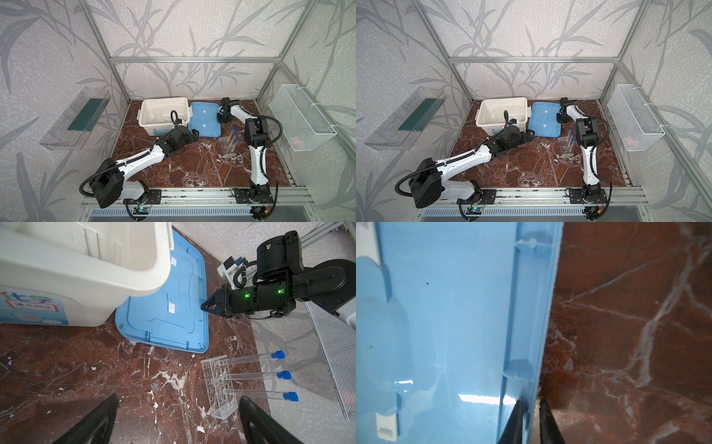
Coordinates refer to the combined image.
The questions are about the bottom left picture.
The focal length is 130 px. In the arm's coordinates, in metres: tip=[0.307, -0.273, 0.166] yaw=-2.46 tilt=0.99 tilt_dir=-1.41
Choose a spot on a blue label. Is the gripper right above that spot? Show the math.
Blue label: pixel (28, 304)
Spot straight below the gripper: (119, 391)
Error right in the picture ≈ -0.106 m
Error up in the picture ≈ 0.072 m
Picture right, in the arm's axes = (cos(yaw), sin(yaw)) = (cos(-2.46), sin(-2.46)) = (-0.777, -0.630)
Picture up, in the arm's axes = (-sin(yaw), cos(yaw)) = (0.630, -0.777)
Move = error right * picture right + error up * picture up = -0.106 * (-0.777, -0.630) + 0.072 * (0.630, -0.777) = (0.128, 0.011) m
New position = tip + move = (0.307, -0.273) + (0.128, 0.011) = (0.435, -0.262) m
Distance to move = sqrt(0.128^2 + 0.011^2) = 0.128 m
Lined up (within 0.02 m)? 0.128 >= 0.02, so no
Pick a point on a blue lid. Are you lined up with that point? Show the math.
Blue lid: pixel (167, 304)
Spot straight below the gripper: (119, 391)
Error right in the picture ≈ 0.083 m
Error up in the picture ≈ 0.182 m
Picture right, in the arm's axes = (cos(yaw), sin(yaw)) = (cos(-2.46), sin(-2.46)) = (-0.777, -0.630)
Picture up, in the arm's axes = (-sin(yaw), cos(yaw)) = (0.630, -0.777)
Move = error right * picture right + error up * picture up = 0.083 * (-0.777, -0.630) + 0.182 * (0.630, -0.777) = (0.050, -0.194) m
New position = tip + move = (0.307, -0.273) + (0.050, -0.194) = (0.357, -0.467) m
Distance to move = sqrt(0.050^2 + (-0.194)^2) = 0.200 m
Lined up (within 0.02 m)? 0.200 >= 0.02, so no
